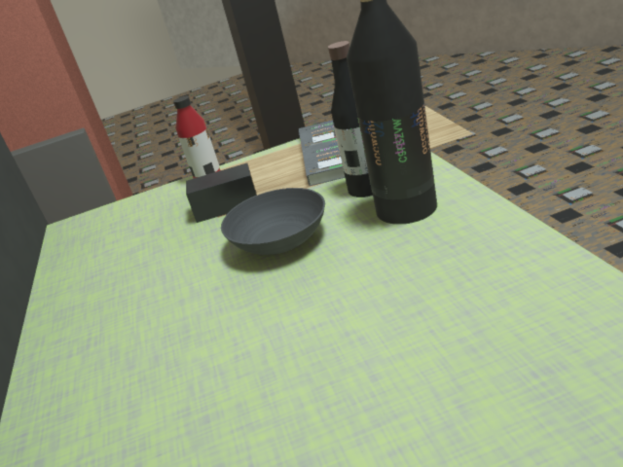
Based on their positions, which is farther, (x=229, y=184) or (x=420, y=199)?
(x=229, y=184)

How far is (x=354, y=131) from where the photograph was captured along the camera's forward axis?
84.2 cm

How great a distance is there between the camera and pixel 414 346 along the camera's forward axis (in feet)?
1.962

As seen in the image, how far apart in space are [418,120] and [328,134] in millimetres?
379

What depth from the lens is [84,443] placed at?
22.77 inches

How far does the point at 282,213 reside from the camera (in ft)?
2.895

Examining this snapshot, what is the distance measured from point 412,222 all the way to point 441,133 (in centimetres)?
30.0

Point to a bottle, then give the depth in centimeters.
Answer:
(195, 139), 104.4 centimeters

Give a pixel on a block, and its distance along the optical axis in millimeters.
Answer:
(219, 192), 934 millimeters

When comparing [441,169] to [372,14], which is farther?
[441,169]

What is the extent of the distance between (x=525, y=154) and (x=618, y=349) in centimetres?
237.2

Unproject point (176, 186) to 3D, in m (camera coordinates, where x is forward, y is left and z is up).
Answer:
(1.111, 0.266, 0.093)

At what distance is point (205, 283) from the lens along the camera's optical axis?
2.583 ft

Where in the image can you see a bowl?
(274, 220)

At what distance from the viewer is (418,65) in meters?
0.718

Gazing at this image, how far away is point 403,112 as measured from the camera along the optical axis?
724 millimetres

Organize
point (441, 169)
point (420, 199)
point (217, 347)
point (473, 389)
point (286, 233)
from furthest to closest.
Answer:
1. point (441, 169)
2. point (286, 233)
3. point (420, 199)
4. point (217, 347)
5. point (473, 389)

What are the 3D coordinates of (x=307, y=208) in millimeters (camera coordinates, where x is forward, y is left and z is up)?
(863, 7, 37)

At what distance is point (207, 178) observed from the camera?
95.9 cm

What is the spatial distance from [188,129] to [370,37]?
45.6 cm
